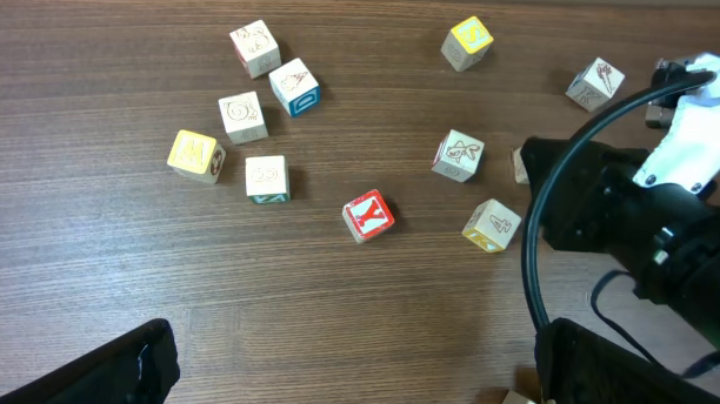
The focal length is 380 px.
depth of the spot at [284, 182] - 29.2 cm.
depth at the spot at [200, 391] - 28.1 cm.
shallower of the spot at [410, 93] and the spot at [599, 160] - The spot at [599, 160].
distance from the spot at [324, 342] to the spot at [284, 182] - 12.8 cm.
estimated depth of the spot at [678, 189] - 21.5 cm.
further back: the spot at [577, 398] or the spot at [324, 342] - The spot at [324, 342].
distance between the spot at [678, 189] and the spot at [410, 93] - 21.5 cm.
